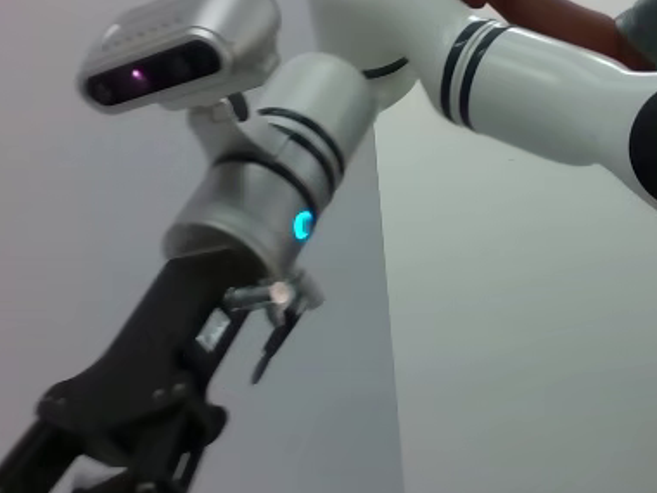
From where this photo was taken, how far away is the surface at <452, 263>?
[1] 4 feet
[2] 1 foot
[3] 8 feet
[4] 2 feet
Answer: 3
From where this photo was taken, how far away is the surface at <535, 239>?
[1] 4 feet
[2] 8 feet
Answer: 2
From where this photo was taken, how far away is the surface at <37, 320>?
[1] 3 feet
[2] 6 feet
[3] 13 feet
Answer: 1
From where this photo was taken, how far away is the surface at <538, 433>?
[1] 8 feet
[2] 5 feet
Answer: 1
From where this photo was taken, how far away is the surface at <436, 227>?
[1] 14 feet
[2] 23 feet
[3] 8 feet
Answer: 3
From where this photo was taken, how far away is the surface at <630, 262>?
[1] 8 feet
[2] 12 feet
Answer: 1
